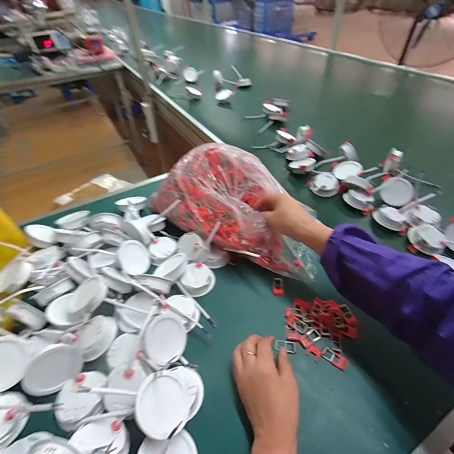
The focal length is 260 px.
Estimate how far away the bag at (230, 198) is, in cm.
54.5
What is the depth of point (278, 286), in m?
0.494
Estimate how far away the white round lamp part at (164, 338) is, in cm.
39.6
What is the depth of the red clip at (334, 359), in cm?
40.0
